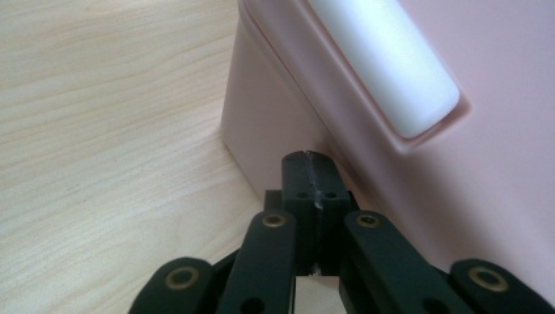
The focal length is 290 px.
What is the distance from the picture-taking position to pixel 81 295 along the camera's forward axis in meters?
0.16

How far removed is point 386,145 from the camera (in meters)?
0.08

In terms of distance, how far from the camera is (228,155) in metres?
0.21

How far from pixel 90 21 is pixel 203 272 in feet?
0.76

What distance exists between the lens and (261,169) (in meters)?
0.18

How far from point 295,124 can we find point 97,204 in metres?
0.14

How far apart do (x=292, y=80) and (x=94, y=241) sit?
0.16 m

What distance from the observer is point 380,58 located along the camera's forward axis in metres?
0.07

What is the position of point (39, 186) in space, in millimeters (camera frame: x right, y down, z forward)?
(-144, 18, 171)

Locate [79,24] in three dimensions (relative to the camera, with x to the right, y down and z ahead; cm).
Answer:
(-14.6, -9.8, 20.7)

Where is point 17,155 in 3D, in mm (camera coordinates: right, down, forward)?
(-159, -1, 172)

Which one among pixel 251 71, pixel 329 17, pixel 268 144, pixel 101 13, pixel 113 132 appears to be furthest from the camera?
pixel 101 13

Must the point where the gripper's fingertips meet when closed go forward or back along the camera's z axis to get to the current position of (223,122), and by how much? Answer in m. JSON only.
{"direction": "forward", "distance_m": 0.080}

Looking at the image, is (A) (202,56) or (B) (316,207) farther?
(A) (202,56)

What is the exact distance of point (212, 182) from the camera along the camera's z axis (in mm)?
201

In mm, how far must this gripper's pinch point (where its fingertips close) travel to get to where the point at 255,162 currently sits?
73

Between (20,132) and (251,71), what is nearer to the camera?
(251,71)

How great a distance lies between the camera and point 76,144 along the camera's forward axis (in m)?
0.18

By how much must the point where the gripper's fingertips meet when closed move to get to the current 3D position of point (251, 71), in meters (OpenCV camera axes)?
(-0.021, -0.045, 0.009)

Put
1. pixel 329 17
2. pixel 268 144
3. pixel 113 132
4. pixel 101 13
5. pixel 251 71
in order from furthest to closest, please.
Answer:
pixel 101 13 > pixel 113 132 > pixel 268 144 > pixel 251 71 > pixel 329 17

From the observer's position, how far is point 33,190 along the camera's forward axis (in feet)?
0.55

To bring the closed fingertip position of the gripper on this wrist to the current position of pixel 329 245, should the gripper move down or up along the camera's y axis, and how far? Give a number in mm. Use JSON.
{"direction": "down", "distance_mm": 18}

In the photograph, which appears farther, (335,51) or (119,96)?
(119,96)

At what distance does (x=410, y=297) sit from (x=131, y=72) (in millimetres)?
223

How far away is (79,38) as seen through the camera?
204mm

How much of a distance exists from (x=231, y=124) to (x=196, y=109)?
0.145 feet
